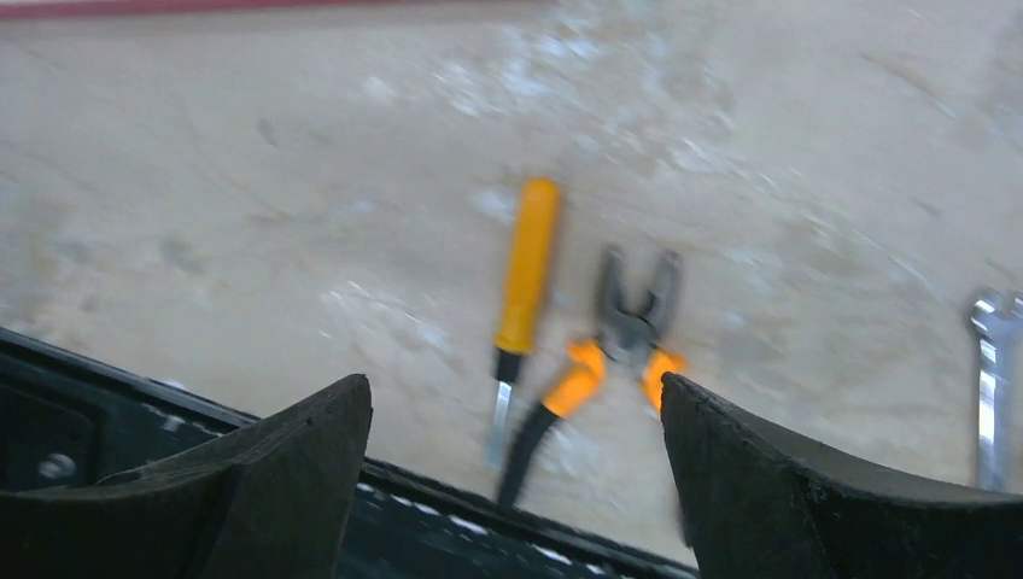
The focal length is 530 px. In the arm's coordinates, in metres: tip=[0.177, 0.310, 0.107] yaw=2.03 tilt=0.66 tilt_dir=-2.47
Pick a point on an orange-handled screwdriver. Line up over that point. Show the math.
Orange-handled screwdriver: pixel (527, 267)
Where the gripper would land: (548, 321)
Error right in the picture ≈ -0.007 m
Error up in the picture ≈ 0.026 m
Picture right, in the arm's axes = (cos(yaw), sin(yaw)) = (cos(2.03), sin(2.03)) = (-0.443, 0.896)
Picture up, in the arm's axes = (-sin(yaw), cos(yaw)) = (-0.896, -0.443)
Move = error right × picture right + error up × picture up = -0.007 × (-0.443, 0.896) + 0.026 × (-0.896, -0.443) = (-0.020, -0.018) m
Goal = tip + move = (0.177, 0.310) + (-0.020, -0.018) = (0.157, 0.292) m
Length of the move = √((-0.020)² + (-0.018)²) = 0.027 m
Already lined up (within 0.02 m)? 0.027 ≥ 0.02, so no
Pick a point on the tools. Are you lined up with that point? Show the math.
Tools: pixel (501, 413)
Where the gripper would land: (548, 321)
Error right in the picture ≈ -0.021 m
Error up in the picture ≈ -0.045 m
Picture right, in the arm's axes = (cos(yaw), sin(yaw)) = (cos(2.03), sin(2.03)) = (-0.443, 0.896)
Picture up, in the arm's axes = (-sin(yaw), cos(yaw)) = (-0.896, -0.443)
Move = error right × picture right + error up × picture up = -0.021 × (-0.443, 0.896) + (-0.045) × (-0.896, -0.443) = (0.050, 0.001) m
Goal = tip + move = (0.177, 0.310) + (0.050, 0.001) = (0.227, 0.311) m
Length of the move = √(0.050² + 0.001²) = 0.050 m
Lined up (within 0.02 m)? 0.050 ≥ 0.02, so no
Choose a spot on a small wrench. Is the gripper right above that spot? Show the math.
Small wrench: pixel (995, 363)
Where the gripper would land: (548, 321)
Error right in the picture ≈ 0.186 m
Error up in the picture ≈ -0.013 m
Picture right, in the arm's axes = (cos(yaw), sin(yaw)) = (cos(2.03), sin(2.03)) = (-0.443, 0.896)
Picture up, in the arm's axes = (-sin(yaw), cos(yaw)) = (-0.896, -0.443)
Move = error right × picture right + error up × picture up = 0.186 × (-0.443, 0.896) + (-0.013) × (-0.896, -0.443) = (-0.071, 0.172) m
Goal = tip + move = (0.177, 0.310) + (-0.071, 0.172) = (0.106, 0.482) m
Length of the move = √((-0.071)² + 0.172²) = 0.186 m
Lined up (within 0.02 m)? 0.186 ≥ 0.02, so no
